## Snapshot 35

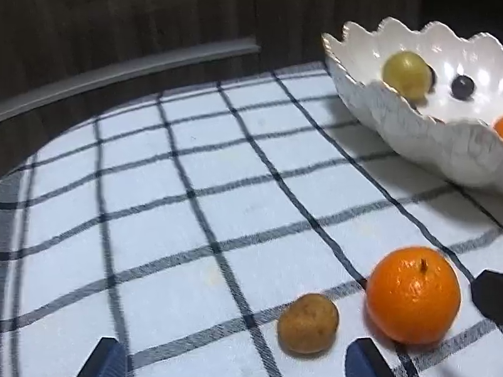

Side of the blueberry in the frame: right.
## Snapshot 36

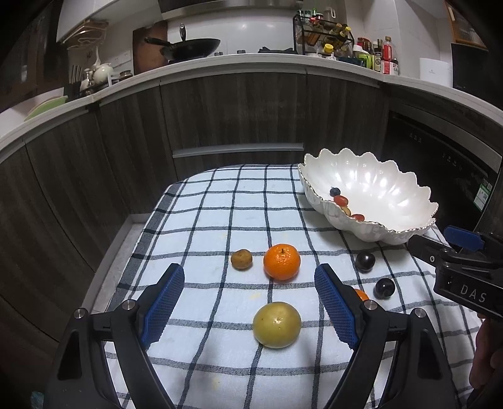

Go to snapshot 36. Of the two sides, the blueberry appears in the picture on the right.
